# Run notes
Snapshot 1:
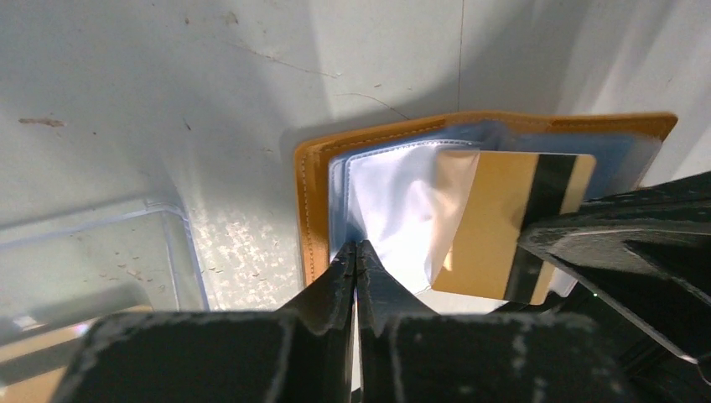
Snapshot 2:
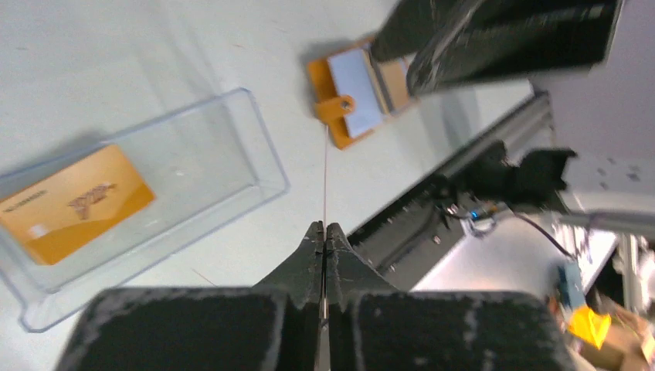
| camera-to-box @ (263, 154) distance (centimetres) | 34 |
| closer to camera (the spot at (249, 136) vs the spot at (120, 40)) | spot at (120, 40) |
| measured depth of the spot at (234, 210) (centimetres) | 33 |
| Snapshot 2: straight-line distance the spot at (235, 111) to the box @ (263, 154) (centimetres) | 5 |
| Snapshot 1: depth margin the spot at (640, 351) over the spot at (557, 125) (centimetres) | 15 |
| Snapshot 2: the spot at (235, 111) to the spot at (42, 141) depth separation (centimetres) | 8 |
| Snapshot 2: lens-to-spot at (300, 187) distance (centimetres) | 37 |
